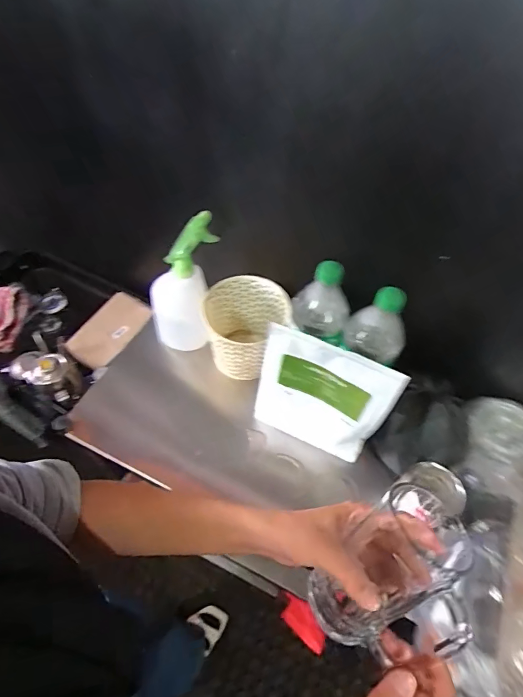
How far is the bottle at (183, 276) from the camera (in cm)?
69.2
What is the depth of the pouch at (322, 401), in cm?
60.0
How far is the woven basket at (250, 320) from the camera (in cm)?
72.6
